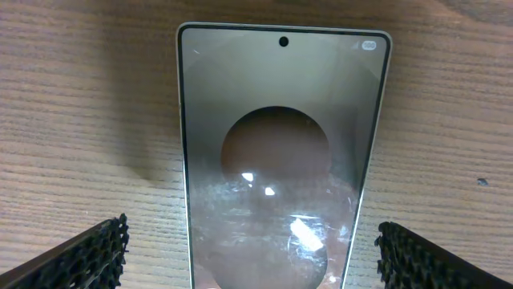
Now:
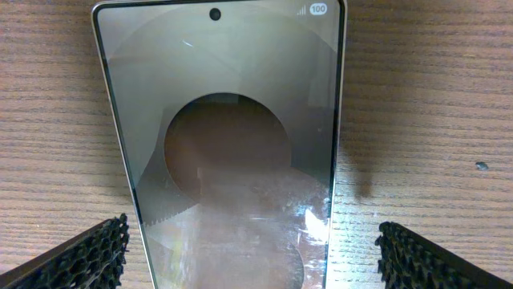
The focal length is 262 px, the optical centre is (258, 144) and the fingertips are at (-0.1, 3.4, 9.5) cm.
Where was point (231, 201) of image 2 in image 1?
[272, 199]
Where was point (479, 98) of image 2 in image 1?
[485, 125]
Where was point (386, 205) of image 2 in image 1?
[401, 211]
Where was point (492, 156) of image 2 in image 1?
[491, 174]
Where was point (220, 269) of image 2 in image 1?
[252, 259]
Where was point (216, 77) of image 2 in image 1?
[277, 93]
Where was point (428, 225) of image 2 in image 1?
[433, 230]
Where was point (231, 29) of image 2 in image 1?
[295, 55]
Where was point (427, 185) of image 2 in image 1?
[436, 195]
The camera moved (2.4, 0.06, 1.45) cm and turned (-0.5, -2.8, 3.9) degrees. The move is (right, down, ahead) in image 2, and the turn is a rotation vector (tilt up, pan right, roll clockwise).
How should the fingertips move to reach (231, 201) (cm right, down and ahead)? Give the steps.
In image 1: (272, 199)
Lens distortion: small
With the camera's turn undone = (272, 199) rotated by (0.5, 2.8, -3.9) degrees = (288, 195)
Disparity in x = 288 - 231 = 57 px
Pixels from centre = 288 - 258 = 30 px
Depth = (focal length * move right - pixels from centre * move ahead) / disparity = (262 * 2.4 - 30 * 1.45) / 57 = (628.8 - 43.5) / 57 = 585.3 / 57 = 10.3 cm
Right of the camera = (x - centre x) * depth / focal length = (231 - 258) * 10.3 / 262 = -1.1 cm
Down from the camera = (y - centre y) * depth / focal length = (201 - 144) * 10.3 / 262 = 2.2 cm
Offset = (right, down, depth) - fingertips = (-1.1, 2.2, 10.3) - (-0.1, 3.4, 9.5) = (-1.0, -1.2, 0.8) cm
Between the fingers? maybe
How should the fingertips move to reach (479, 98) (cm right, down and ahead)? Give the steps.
In image 1: (485, 125)
Lens distortion: small
With the camera's turn undone = (485, 125) rotated by (0.5, 2.8, -3.9) degrees = (507, 105)
Disparity in x = 507 - 479 = 28 px
Pixels from centre = 507 - 258 = 249 px
Depth = (focal length * move right - pixels from centre * move ahead) / disparity = (262 * 2.4 - 249 * 1.45) / 28 = (628.8 - 361.05) / 28 = 267.75 / 28 = 9.6 cm
Right of the camera = (x - centre x) * depth / focal length = (479 - 258) * 9.6 / 262 = 8.1 cm
Down from the camera = (y - centre y) * depth / focal length = (98 - 144) * 9.6 / 262 = -1.7 cm
Offset = (right, down, depth) - fingertips = (8.1, -1.7, 9.6) - (-0.1, 3.4, 9.5) = (8.2, -5.1, 0.1) cm
Between the fingers? no
